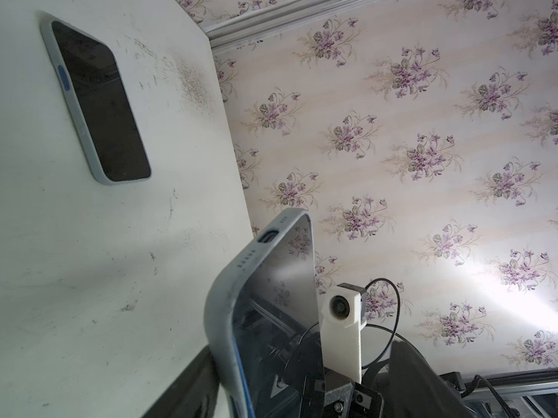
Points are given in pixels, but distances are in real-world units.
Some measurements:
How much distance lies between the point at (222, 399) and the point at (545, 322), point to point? 84.0 cm.
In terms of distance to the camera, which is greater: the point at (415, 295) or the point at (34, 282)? The point at (415, 295).
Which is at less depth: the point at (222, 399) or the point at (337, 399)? The point at (337, 399).
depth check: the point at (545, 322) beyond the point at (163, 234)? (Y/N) Y.
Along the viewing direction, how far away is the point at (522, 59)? 58.1 cm.
